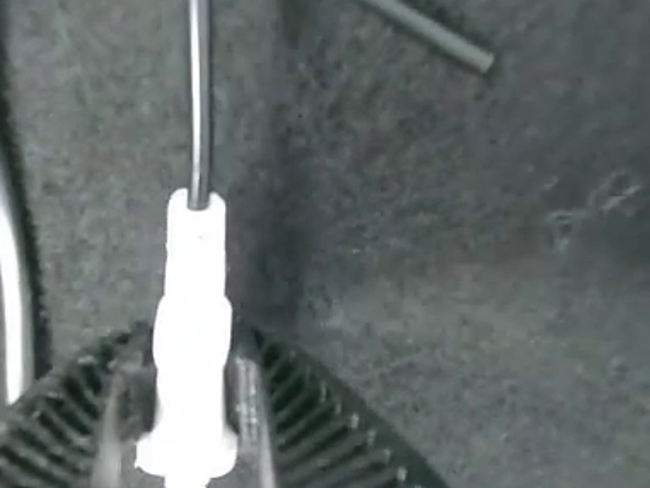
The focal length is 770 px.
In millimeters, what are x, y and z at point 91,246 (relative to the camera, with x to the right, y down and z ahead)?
(-38, 0, 122)

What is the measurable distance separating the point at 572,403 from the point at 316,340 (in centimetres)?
4.8

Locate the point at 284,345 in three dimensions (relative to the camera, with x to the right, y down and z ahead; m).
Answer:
(-0.006, 0.016, 0.119)

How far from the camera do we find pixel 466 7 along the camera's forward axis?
107 millimetres

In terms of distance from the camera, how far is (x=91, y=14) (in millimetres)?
105

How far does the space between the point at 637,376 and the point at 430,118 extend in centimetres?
6.2

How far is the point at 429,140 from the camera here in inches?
4.59

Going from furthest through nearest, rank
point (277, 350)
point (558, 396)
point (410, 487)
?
point (558, 396) > point (277, 350) > point (410, 487)

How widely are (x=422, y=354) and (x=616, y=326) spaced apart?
32mm

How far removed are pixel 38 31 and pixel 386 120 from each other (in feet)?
0.168

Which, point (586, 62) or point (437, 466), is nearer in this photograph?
point (586, 62)

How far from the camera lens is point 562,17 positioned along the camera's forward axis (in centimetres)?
10.9

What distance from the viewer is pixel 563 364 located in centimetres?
13.8

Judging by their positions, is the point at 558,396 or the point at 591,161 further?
the point at 558,396

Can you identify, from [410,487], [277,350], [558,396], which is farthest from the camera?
[558,396]

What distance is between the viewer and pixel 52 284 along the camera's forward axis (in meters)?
0.125

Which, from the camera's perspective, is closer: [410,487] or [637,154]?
[410,487]

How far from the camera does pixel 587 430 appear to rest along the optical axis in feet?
0.476

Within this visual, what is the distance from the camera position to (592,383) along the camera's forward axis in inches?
5.50

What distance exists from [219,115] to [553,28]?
1.89 inches

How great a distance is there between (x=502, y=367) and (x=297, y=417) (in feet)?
0.151

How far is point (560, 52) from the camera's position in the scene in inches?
4.37

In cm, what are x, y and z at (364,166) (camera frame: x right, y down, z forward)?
(0.6, -1.2, 11.8)
